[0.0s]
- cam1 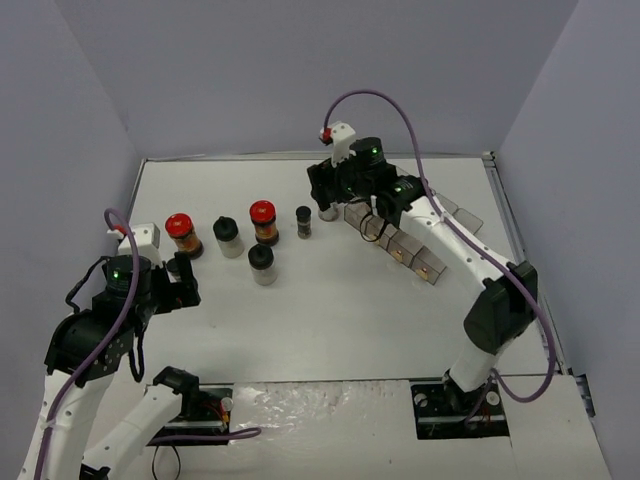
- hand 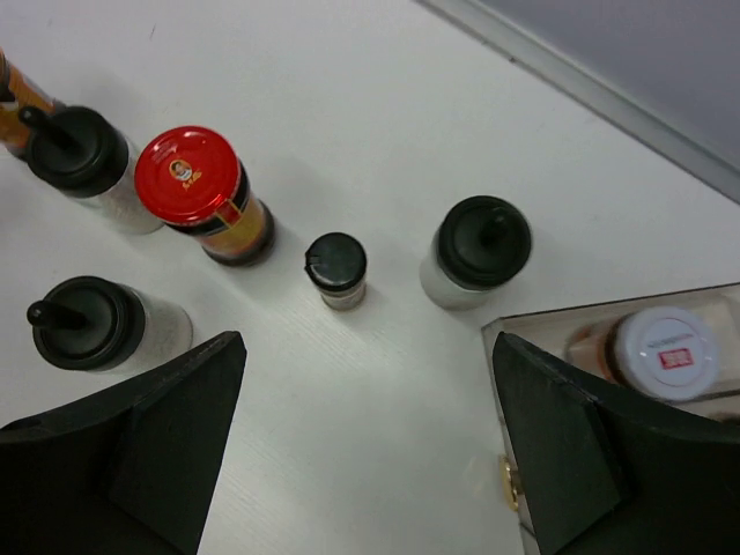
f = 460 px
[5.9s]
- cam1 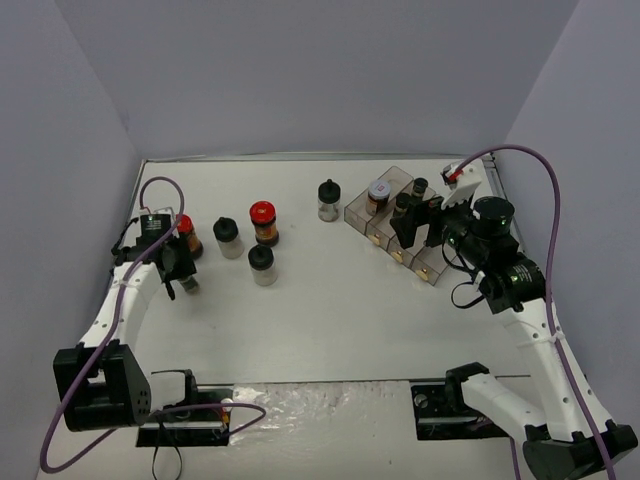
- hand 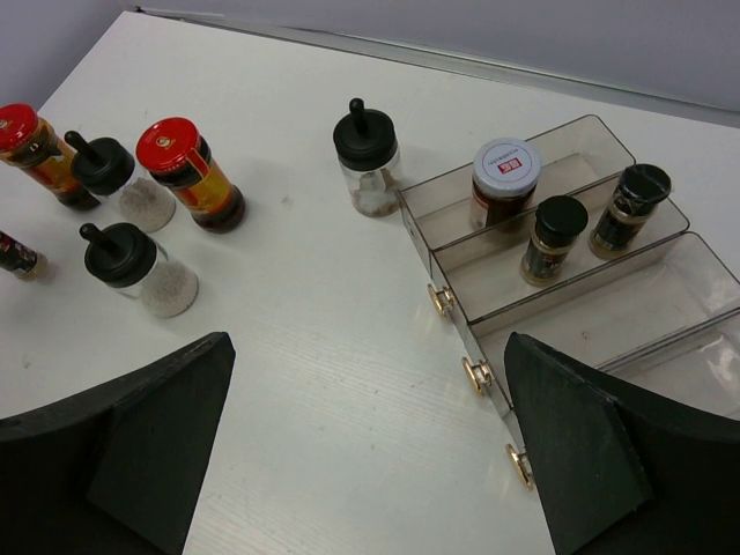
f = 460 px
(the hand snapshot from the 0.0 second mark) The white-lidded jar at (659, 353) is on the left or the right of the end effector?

right

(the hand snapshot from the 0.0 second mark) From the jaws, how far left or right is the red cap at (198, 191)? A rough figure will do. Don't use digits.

left ten centimetres

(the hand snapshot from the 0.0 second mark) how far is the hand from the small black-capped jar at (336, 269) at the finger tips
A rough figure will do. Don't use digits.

fifteen centimetres

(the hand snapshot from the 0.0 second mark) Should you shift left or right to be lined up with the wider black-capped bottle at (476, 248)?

right

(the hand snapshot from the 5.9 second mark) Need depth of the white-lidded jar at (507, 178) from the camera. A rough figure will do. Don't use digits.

forty-one centimetres

